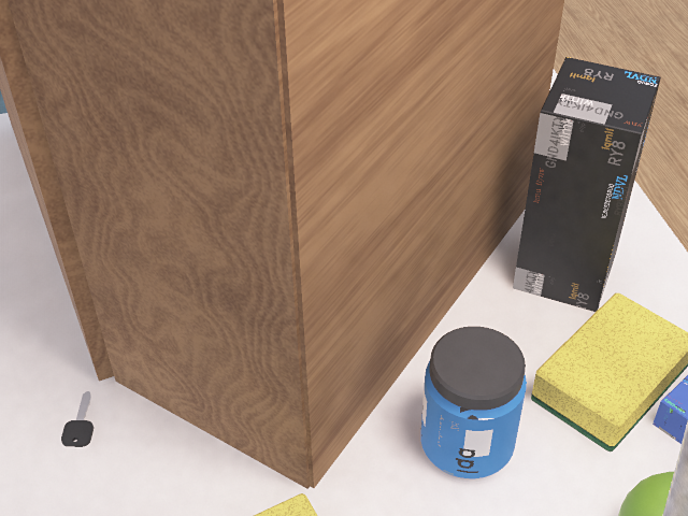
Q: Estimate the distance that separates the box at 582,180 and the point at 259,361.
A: It's about 0.280 metres.
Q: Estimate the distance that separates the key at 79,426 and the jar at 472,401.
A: It's about 0.300 metres.
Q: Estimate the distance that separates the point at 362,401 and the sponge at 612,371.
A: It's about 0.185 metres.
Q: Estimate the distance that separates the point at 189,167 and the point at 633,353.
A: It's about 0.383 metres.
